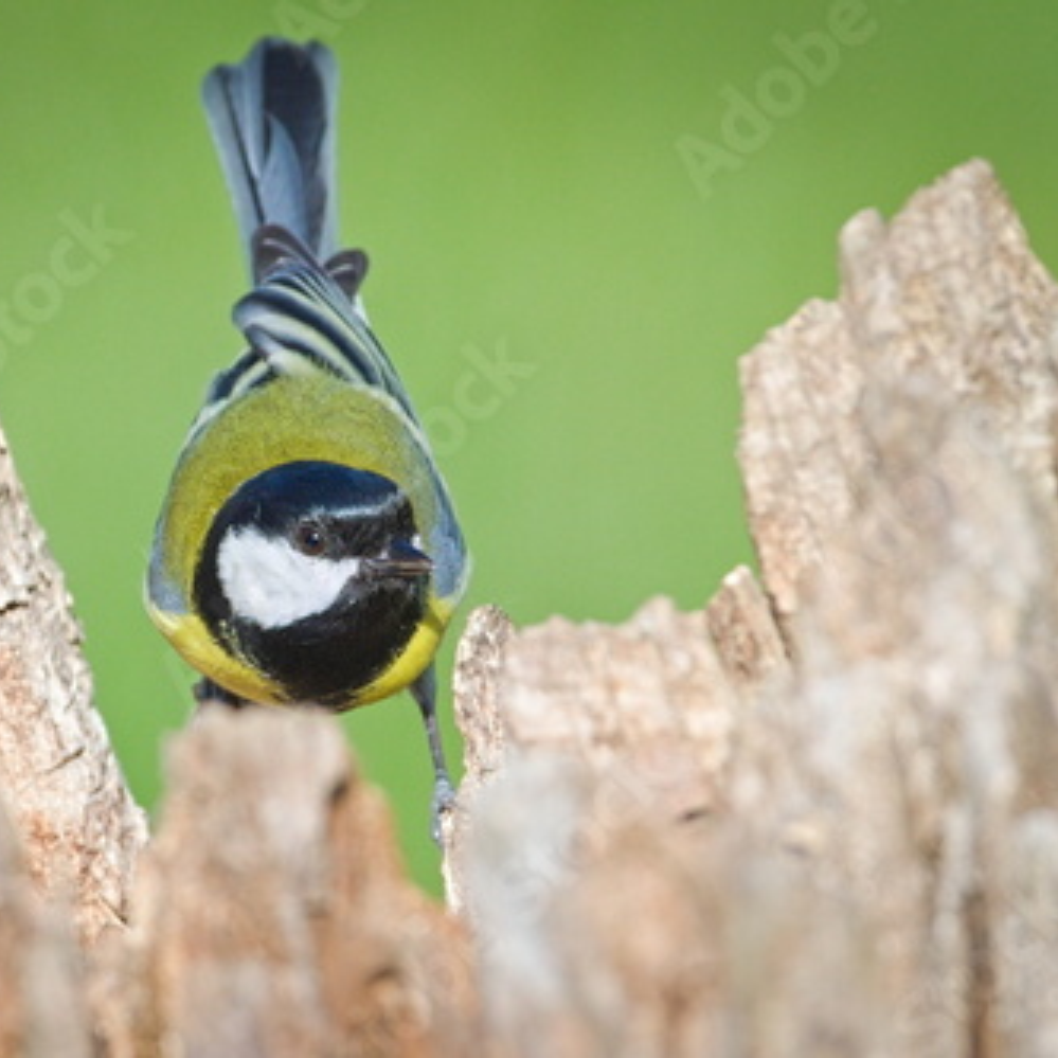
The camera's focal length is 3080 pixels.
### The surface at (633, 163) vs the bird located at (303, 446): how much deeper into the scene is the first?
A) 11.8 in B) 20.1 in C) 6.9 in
C

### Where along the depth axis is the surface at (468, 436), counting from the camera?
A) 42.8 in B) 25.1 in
B

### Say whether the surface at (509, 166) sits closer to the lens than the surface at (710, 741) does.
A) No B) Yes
A

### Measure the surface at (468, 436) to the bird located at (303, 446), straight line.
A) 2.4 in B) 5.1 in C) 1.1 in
B

